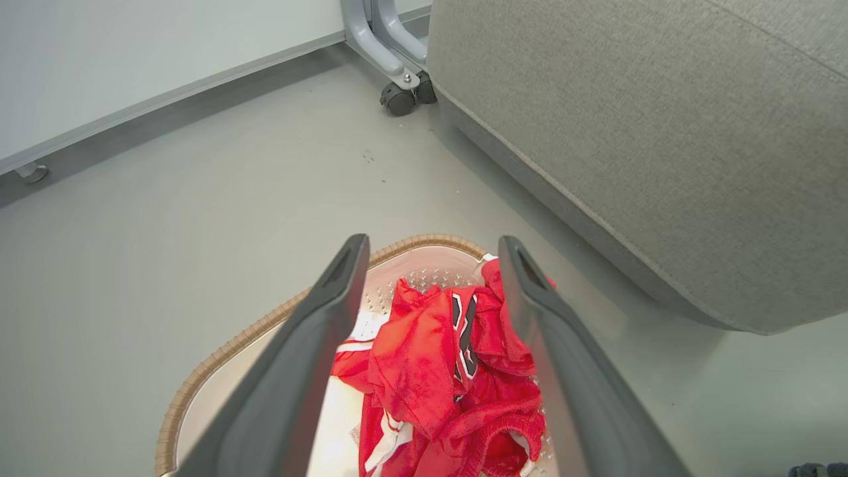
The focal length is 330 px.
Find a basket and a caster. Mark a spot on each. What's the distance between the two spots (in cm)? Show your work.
Basket: pixel (437, 259), depth ≈ 32.6 cm
Caster: pixel (395, 98), depth ≈ 58.9 cm
Offset across the image ≈ 27.5 cm
Depth offset = 58.9 - 32.6 = 26.3 cm
Distance = √(offset across the image² + depth offset²) = √(27.5² + 26.3²) = 38.1 cm
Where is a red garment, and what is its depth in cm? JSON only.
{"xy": [442, 370], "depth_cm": 28.0}
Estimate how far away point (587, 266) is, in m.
0.475
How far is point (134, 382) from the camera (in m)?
0.365
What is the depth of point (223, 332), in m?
0.400
